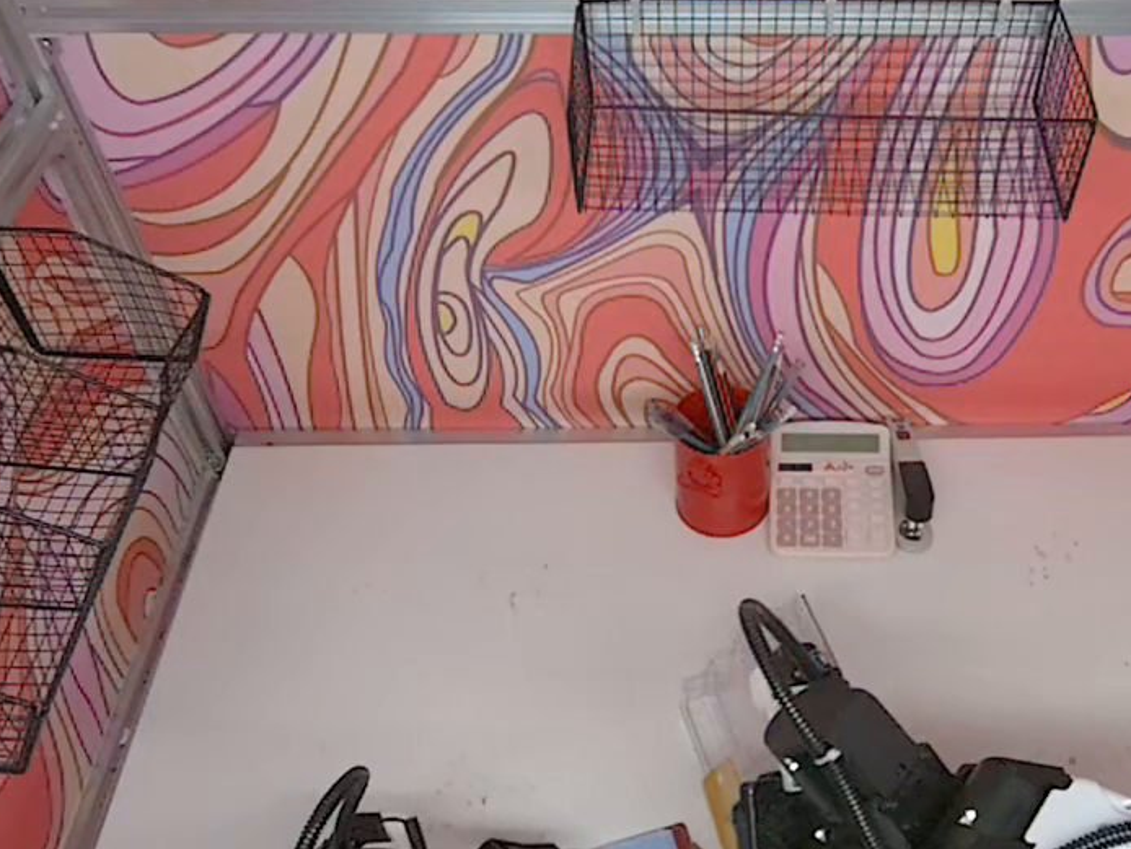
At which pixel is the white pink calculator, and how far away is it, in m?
(831, 486), 1.176 m
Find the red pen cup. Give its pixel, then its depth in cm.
(717, 494), 111.0 cm
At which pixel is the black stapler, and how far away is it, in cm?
(916, 494), 113.2 cm
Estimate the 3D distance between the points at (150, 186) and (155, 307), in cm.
22.5
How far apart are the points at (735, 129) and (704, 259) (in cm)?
13.0
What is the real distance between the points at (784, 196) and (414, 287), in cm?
36.5
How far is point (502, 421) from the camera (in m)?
1.269
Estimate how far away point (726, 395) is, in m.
1.113
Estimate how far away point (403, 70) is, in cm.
98.7
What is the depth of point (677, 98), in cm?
102.4
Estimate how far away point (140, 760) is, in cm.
101.0
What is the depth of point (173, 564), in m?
1.178
